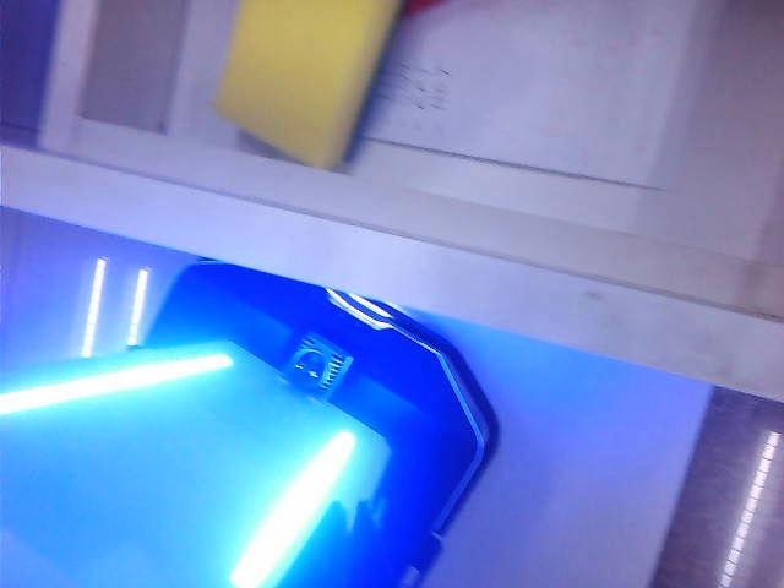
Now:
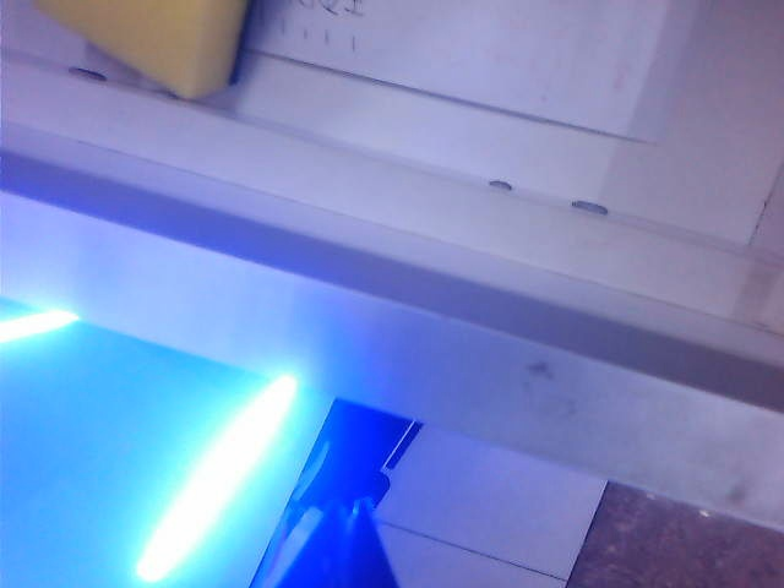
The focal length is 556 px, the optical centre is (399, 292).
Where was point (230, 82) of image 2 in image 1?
[346, 159]
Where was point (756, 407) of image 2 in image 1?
[733, 314]
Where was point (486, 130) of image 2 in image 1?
[539, 185]
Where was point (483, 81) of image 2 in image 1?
[534, 150]
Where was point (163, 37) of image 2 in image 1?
[307, 127]
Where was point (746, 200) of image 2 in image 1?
[747, 231]
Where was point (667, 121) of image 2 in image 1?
[678, 174]
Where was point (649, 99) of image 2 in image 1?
[663, 159]
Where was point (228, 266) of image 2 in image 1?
[403, 244]
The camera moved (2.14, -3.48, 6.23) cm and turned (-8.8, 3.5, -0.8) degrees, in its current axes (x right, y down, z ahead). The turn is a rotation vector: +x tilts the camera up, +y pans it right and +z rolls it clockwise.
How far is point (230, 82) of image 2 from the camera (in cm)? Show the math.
Match in image 1: (346, 159)
Lens distortion: small
Corrected for the turn = (346, 159) rotated by (8.8, -3.5, 0.8) degrees = (310, 62)
Disparity in x = 310 - 230 = 80 px
Pixels from centre = 310 - 399 = -89 px
Depth = (focal length * move right - pixels from centre * move ahead) / disparity = (556 * 2.14 - (-89) * 6.23) / 80 = (1189.84 - (-554.47)) / 80 = 1744.31 / 80 = 21.8 cm
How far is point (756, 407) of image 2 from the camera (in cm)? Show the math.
Match in image 1: (733, 314)
Lens distortion: small
Corrected for the turn = (733, 314) rotated by (8.8, -3.5, 0.8) degrees = (690, 233)
Disparity in y = 233 - 407 = -174 px
Pixels from centre = 233 - 292 = -59 px
Depth = (focal length * move down - pixels from centre * move ahead) / disparity = (556 * (-3.48) - (-59) * 6.23) / (-174) = (-1934.88 - (-367.57)) / (-174) = -1567.31 / (-174) = 9.0 cm
